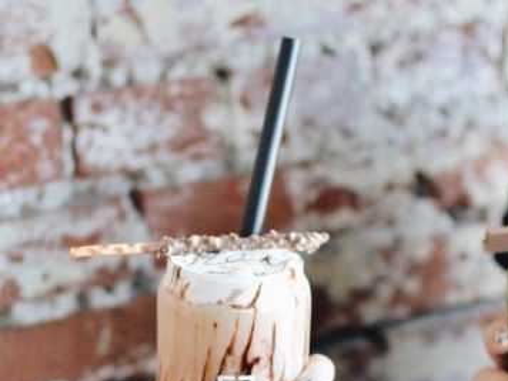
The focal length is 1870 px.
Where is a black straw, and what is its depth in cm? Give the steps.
Pixel: (270, 139)
Edges: (249, 236), (291, 37)
Span in the image = √((291 - 249)² + (236 - 37)²) = 203 px
Real span ≈ 9.7 cm
Depth = focal length × real span / span in the image = 1870 × 9.7 / 203 = 89.4 cm
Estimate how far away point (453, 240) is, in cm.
114.8
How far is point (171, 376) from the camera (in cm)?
87.5
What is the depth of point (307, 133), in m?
1.080
